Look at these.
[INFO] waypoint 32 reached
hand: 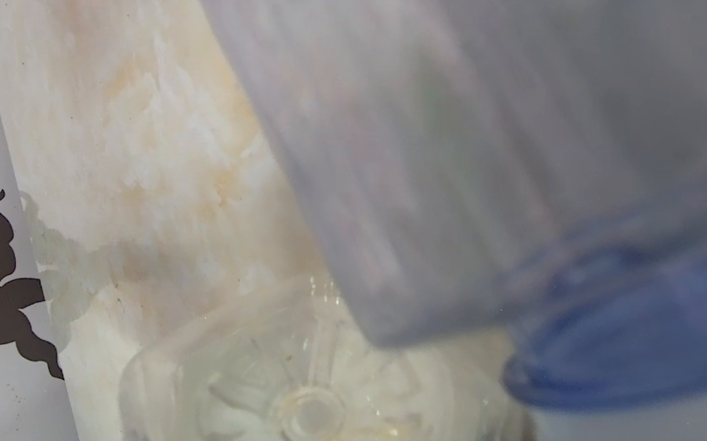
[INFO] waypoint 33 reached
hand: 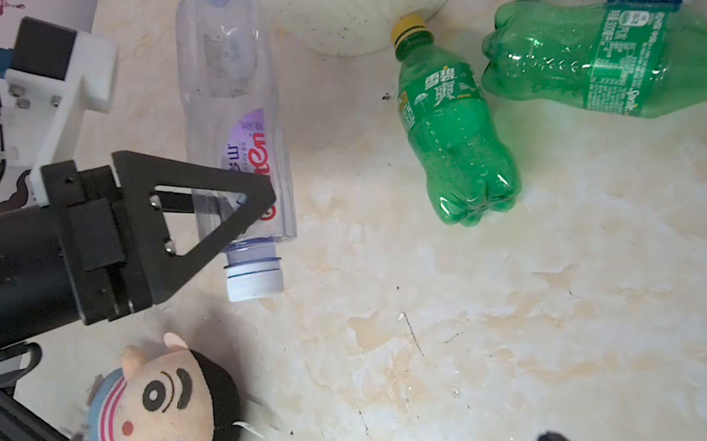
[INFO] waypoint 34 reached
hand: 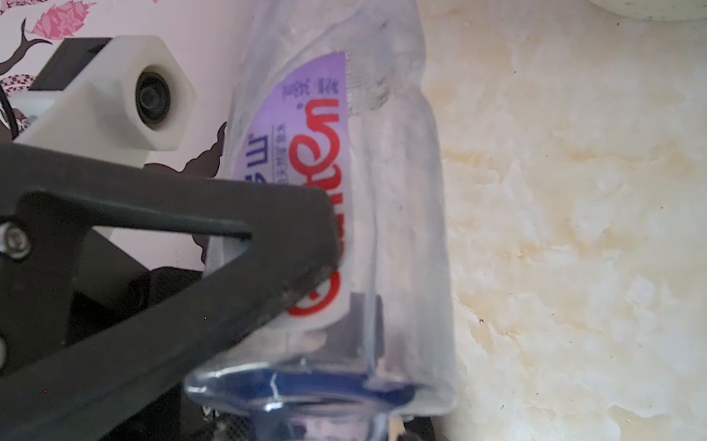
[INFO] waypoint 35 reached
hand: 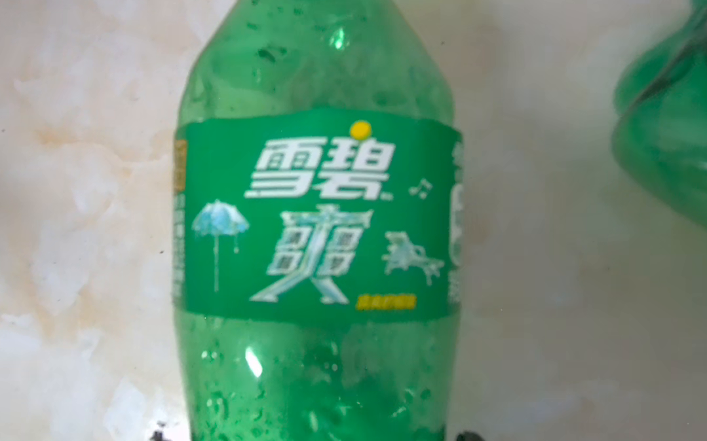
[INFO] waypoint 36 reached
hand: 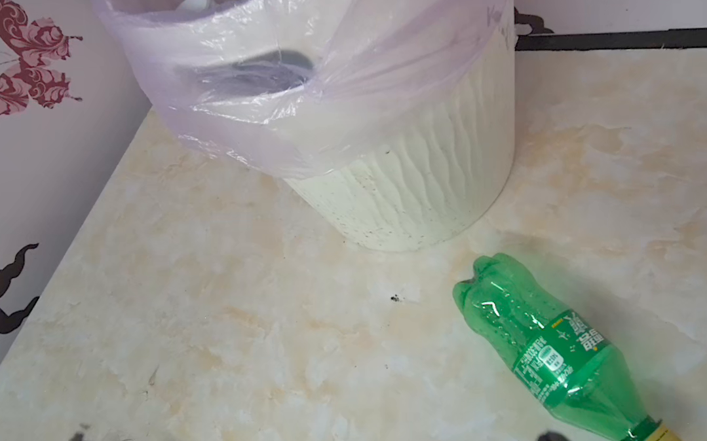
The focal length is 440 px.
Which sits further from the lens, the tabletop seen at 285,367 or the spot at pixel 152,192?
spot at pixel 152,192
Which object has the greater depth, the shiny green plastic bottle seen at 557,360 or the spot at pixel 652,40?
spot at pixel 652,40
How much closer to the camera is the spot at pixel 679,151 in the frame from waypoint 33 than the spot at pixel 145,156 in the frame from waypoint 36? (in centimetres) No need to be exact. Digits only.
39
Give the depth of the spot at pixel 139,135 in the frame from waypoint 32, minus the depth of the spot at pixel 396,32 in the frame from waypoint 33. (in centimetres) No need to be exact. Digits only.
-16
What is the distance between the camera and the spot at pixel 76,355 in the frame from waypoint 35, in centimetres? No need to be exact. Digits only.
14
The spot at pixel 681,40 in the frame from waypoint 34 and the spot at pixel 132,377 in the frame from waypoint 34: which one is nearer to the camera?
spot at pixel 132,377 in the frame from waypoint 34
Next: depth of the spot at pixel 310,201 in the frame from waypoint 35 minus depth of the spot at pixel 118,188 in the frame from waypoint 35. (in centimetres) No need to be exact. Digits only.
-7
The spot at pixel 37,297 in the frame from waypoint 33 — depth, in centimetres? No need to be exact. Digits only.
18
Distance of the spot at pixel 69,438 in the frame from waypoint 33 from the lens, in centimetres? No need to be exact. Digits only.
54
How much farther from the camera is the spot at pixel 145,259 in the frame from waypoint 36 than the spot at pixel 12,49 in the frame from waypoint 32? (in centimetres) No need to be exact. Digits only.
24
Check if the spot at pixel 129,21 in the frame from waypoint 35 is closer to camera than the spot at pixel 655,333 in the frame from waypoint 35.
no
